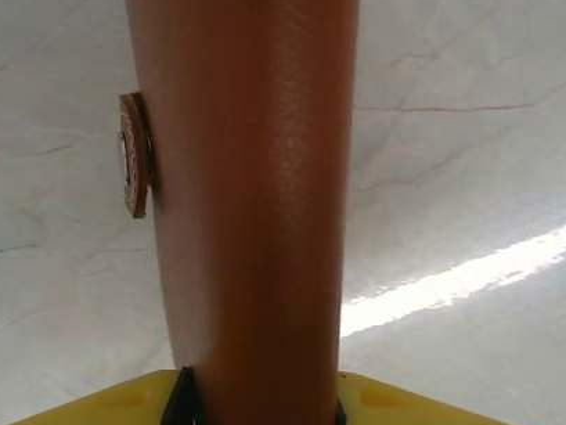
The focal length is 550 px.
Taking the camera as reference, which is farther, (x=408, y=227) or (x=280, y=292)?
(x=408, y=227)

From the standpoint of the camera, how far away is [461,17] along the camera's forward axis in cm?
12.3

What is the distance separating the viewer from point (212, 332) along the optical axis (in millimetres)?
68

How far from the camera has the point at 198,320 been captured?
0.072 metres

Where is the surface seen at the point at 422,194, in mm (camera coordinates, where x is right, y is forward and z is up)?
(34, 134, 4)

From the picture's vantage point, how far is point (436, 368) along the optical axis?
14.6cm

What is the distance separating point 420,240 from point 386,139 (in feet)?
0.088

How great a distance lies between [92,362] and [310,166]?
0.376 feet

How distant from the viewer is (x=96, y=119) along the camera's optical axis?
12.9cm

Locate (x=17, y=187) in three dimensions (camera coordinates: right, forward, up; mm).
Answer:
(-67, 133, 6)

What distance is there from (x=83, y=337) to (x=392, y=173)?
0.091 metres

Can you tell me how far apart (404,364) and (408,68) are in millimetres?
76

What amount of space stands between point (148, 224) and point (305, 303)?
0.266 ft

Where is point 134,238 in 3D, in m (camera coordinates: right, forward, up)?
(-0.038, 0.136, -0.007)

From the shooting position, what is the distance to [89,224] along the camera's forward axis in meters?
0.136

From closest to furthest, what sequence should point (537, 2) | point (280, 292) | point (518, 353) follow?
point (280, 292)
point (537, 2)
point (518, 353)

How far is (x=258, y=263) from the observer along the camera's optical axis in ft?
0.198

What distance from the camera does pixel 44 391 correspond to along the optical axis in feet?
0.488

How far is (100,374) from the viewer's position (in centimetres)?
14.7

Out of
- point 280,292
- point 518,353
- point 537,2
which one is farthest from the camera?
point 518,353

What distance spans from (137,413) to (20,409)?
10.0 centimetres
